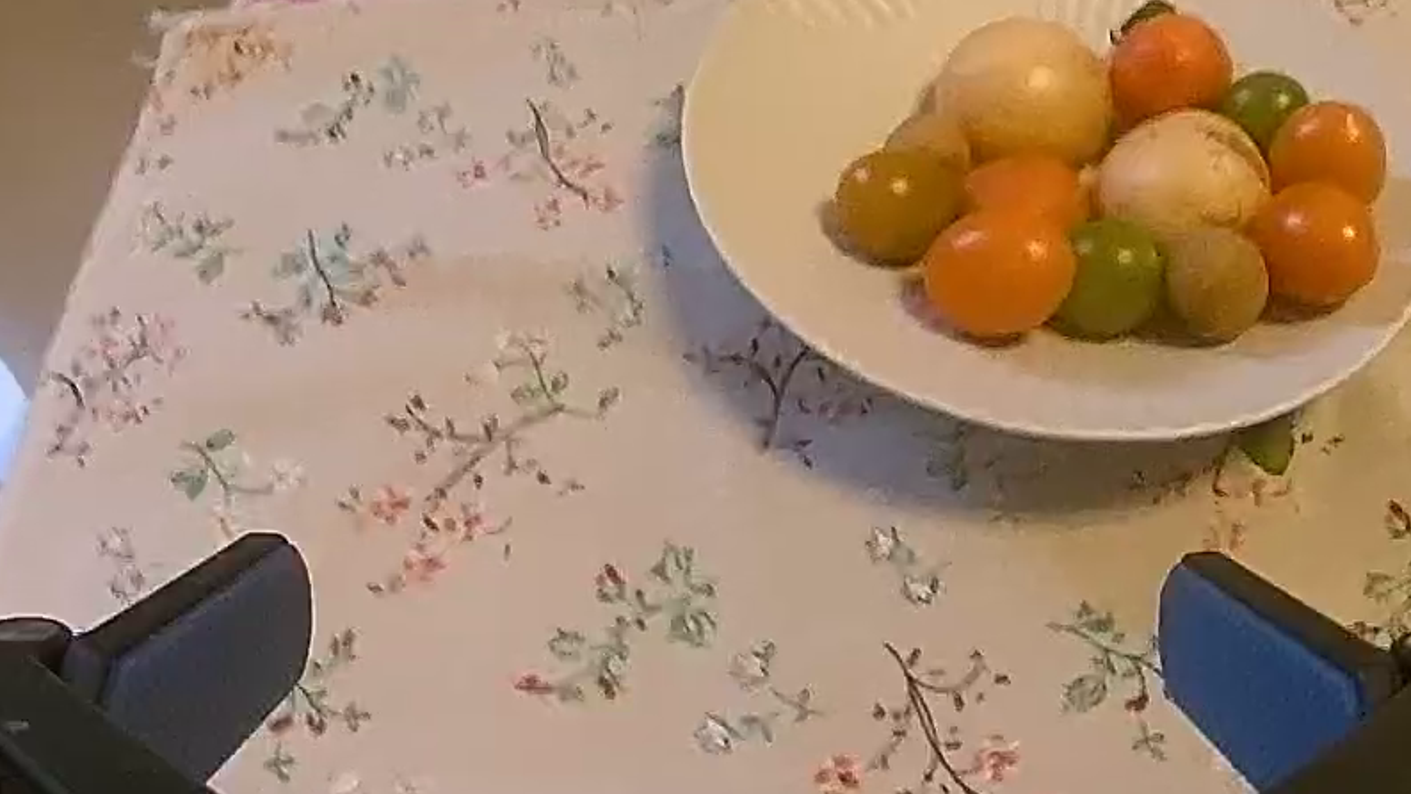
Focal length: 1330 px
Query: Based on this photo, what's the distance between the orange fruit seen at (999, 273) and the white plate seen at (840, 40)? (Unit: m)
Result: 0.113 metres
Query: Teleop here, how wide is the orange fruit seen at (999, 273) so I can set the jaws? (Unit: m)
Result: 0.036 metres
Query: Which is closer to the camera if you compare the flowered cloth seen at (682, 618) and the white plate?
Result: the flowered cloth
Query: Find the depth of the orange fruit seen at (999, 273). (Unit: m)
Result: 0.308 metres
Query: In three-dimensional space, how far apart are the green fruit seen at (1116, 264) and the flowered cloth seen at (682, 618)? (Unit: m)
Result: 0.135 metres
